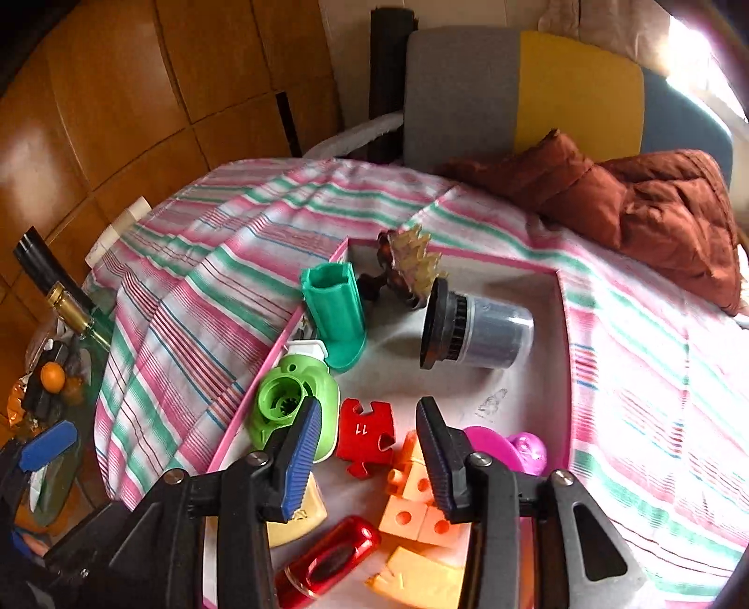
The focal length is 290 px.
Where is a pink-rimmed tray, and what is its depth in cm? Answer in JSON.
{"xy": [564, 355], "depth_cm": 15.3}
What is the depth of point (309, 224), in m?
0.335
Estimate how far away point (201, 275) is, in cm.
30.3
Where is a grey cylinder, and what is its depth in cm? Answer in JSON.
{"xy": [477, 334], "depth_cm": 15.4}
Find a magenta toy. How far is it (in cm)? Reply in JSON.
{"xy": [510, 449], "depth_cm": 10.6}
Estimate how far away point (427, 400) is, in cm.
10.8
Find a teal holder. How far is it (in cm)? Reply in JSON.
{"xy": [334, 316], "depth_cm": 19.0}
